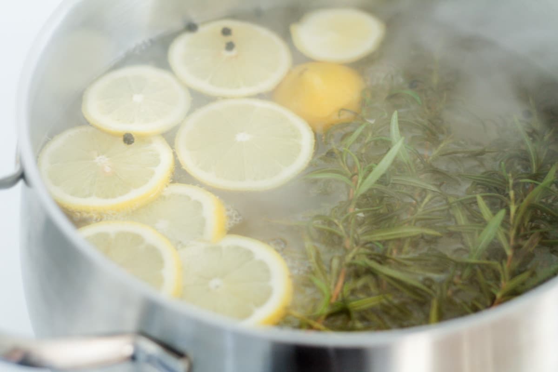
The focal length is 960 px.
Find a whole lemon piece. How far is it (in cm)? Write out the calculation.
Location: (321, 93)
Endpoints: (274, 92), (362, 94)
Apparent size = √((362 − 274)² + (94 − 92)²) = 88 px
Real size ≈ 4.1 cm
Depth = focal length × real size ÷ apparent size = 960 × 4.1 ÷ 88 = 44.7 cm
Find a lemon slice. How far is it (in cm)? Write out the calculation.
Location: (243, 145)
Endpoints: (176, 144), (313, 145)
Apparent size = √((313 − 176)² + (145 − 144)²) = 137 px
Real size ≈ 6.2 cm
Depth = focal length × real size ÷ apparent size = 960 × 6.2 ÷ 137 = 43.4 cm
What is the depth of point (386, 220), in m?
0.396
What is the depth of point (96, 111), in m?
0.444
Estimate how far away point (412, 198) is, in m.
0.404
